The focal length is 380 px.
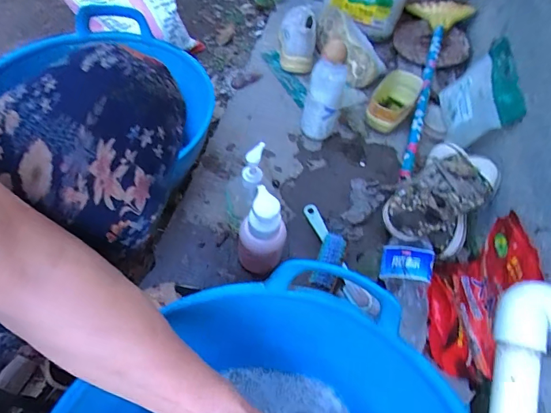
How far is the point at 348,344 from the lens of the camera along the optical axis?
43.0 centimetres

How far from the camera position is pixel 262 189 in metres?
0.508

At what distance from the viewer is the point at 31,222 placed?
24.3cm

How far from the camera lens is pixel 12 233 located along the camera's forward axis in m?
0.229

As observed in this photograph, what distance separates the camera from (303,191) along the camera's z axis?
2.324 feet

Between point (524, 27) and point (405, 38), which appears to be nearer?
point (524, 27)

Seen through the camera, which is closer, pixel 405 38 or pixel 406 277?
pixel 406 277

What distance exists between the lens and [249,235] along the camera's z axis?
1.739ft

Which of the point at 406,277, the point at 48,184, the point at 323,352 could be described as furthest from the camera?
the point at 406,277

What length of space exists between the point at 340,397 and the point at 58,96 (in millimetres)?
441

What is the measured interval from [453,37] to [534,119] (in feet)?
1.305

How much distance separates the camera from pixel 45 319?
0.249 m

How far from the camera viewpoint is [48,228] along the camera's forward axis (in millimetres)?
256

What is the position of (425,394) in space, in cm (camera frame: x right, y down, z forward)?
(15.1, 18.9, 38.2)

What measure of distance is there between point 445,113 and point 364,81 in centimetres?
19.9

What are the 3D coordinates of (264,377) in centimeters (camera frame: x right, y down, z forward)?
(-1.4, 22.0, 48.9)

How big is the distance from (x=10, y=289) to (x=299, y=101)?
2.273 ft

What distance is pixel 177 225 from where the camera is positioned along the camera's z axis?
25.55 inches

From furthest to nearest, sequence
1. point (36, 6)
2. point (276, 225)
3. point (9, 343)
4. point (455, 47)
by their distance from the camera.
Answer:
point (36, 6)
point (455, 47)
point (276, 225)
point (9, 343)

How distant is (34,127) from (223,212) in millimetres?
398

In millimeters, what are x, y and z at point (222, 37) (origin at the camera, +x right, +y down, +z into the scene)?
(-145, -459, 1030)

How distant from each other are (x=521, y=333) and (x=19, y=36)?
1.287 meters

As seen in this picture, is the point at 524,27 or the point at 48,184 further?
the point at 524,27
